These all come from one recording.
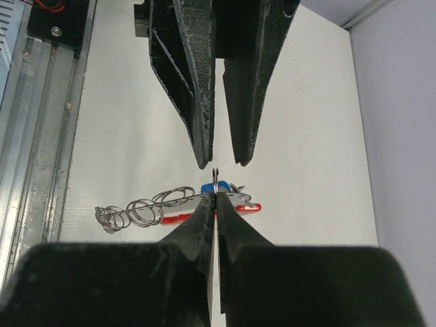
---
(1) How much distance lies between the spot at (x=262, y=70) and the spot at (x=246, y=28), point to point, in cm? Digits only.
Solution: 2.5
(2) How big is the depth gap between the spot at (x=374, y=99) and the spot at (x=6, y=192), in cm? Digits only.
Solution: 42.4
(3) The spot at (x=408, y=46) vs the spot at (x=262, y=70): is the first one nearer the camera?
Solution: no
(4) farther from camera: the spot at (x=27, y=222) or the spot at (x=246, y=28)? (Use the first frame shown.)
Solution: spot at (x=27, y=222)
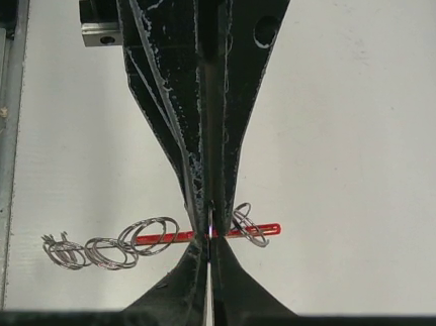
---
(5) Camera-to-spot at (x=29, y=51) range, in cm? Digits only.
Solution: 41.8
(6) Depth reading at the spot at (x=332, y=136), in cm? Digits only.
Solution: 56.2
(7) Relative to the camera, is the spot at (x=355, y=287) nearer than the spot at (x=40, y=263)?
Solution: no
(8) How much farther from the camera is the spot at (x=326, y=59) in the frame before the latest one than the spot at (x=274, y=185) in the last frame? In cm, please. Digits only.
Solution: 23.7
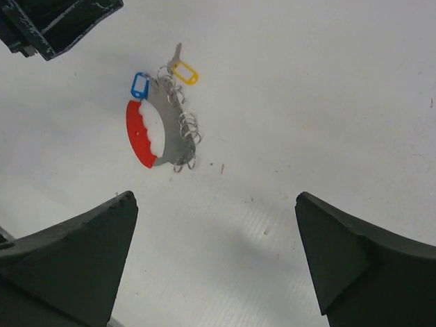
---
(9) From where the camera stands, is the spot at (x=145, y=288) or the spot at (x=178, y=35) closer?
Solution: spot at (x=145, y=288)
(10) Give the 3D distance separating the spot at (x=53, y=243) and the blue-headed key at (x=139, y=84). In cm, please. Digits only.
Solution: 38.0
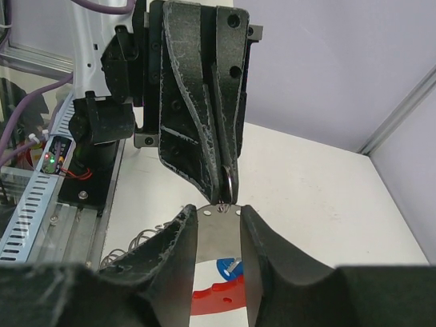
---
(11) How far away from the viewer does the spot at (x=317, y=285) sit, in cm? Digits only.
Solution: 4.1
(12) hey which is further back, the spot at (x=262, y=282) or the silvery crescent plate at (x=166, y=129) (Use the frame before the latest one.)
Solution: silvery crescent plate at (x=166, y=129)
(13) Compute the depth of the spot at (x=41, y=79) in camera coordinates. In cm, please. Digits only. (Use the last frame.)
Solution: 69.3
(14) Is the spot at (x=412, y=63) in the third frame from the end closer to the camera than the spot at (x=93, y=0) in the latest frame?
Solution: no
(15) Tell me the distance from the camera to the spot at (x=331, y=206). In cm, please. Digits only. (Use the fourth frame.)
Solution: 70.8
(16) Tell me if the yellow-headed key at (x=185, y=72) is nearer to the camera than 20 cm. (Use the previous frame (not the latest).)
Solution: no
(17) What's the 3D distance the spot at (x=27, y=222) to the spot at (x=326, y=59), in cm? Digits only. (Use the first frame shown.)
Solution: 77.0
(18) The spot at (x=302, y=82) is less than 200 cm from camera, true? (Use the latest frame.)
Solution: yes
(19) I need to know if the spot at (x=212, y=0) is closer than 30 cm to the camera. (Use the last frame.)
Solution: yes
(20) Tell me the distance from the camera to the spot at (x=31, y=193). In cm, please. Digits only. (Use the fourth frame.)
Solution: 47.1
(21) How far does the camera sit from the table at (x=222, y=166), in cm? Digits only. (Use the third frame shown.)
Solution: 36.0
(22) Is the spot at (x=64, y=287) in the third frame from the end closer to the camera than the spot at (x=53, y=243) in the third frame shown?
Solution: no
